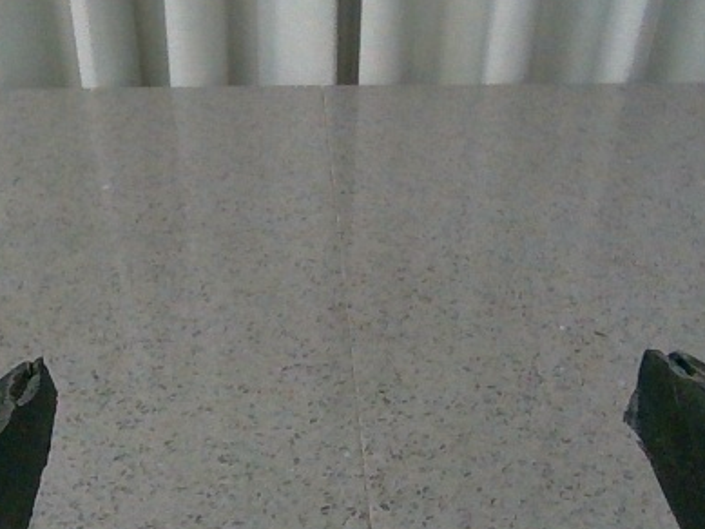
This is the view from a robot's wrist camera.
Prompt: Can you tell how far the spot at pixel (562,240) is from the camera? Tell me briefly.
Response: Somewhere near 454 mm.

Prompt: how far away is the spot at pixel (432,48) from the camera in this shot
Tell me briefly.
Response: It's roughly 691 mm from the lens.

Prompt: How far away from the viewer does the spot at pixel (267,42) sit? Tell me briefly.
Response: Its depth is about 672 mm.

